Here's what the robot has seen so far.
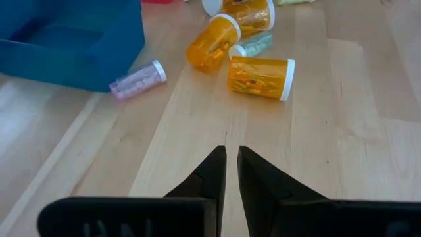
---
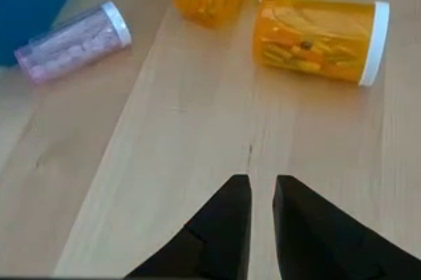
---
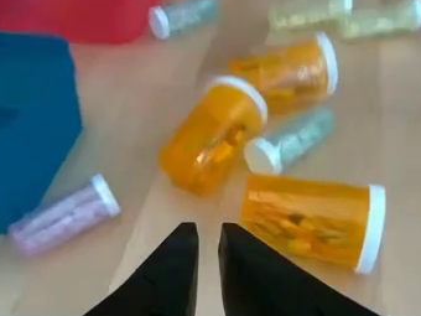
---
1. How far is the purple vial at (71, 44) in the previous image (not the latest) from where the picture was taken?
24.3 cm
